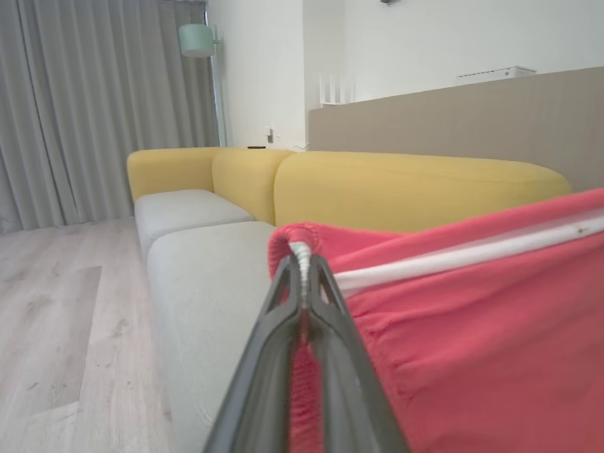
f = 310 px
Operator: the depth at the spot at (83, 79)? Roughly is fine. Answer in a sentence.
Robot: Measured from the camera, the spot at (83, 79) is 9 ft away.
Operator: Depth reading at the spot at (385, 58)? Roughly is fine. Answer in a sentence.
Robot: The estimated depth of the spot at (385, 58) from the camera is 5 ft.
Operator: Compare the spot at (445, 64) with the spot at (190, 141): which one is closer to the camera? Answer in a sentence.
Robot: The nearer to the camera, of the spot at (445, 64) and the spot at (190, 141), is the spot at (445, 64).
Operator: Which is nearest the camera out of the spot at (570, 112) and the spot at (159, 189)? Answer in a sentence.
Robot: Of the spot at (159, 189) and the spot at (570, 112), the one nearer the lens is the spot at (570, 112).
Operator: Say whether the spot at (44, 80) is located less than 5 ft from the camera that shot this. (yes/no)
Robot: no
